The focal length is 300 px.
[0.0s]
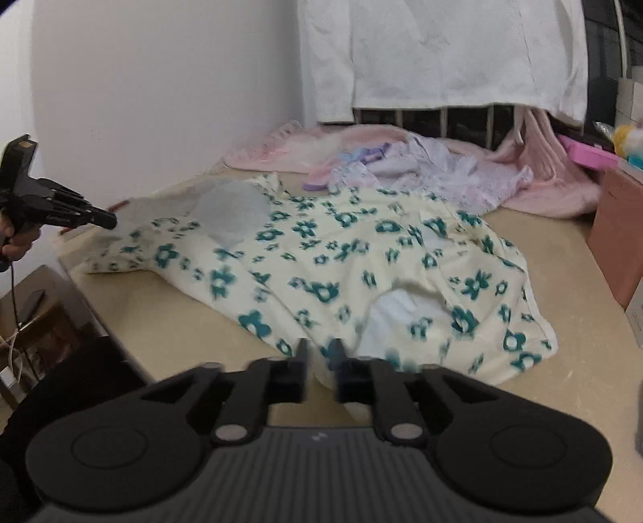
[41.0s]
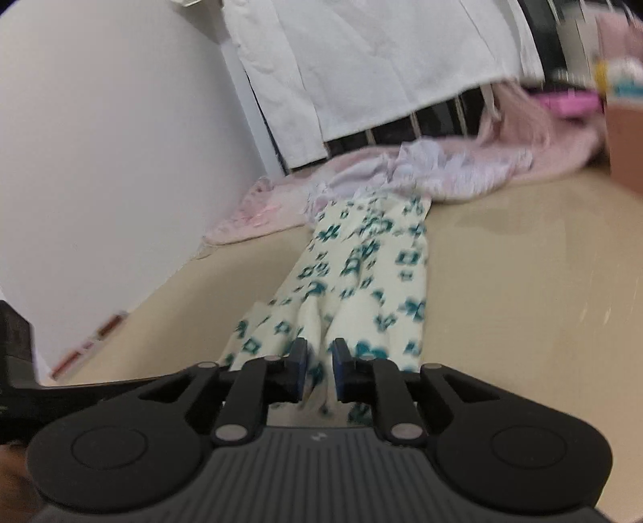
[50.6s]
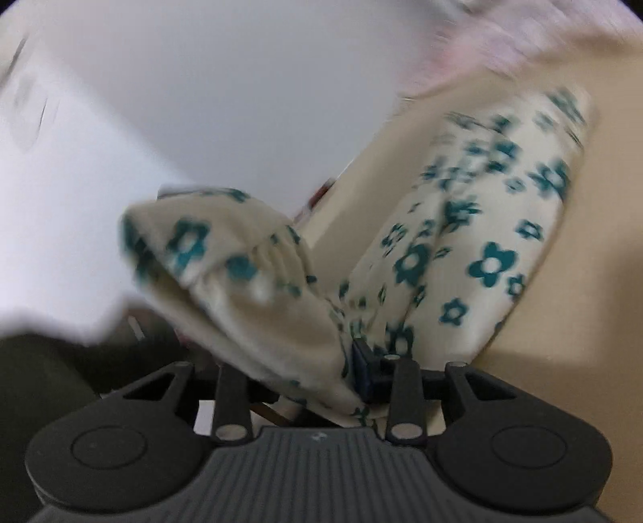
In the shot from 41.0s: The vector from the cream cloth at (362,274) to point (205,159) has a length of 63 centimeters.
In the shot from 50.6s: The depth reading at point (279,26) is 50 centimeters.
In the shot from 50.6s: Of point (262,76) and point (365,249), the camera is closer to point (365,249).
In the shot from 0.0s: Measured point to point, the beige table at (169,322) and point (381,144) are 60 centimeters apart.
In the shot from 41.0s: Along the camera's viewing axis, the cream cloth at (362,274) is 30 centimeters out.
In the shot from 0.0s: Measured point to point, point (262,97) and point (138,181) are 47 centimeters apart.
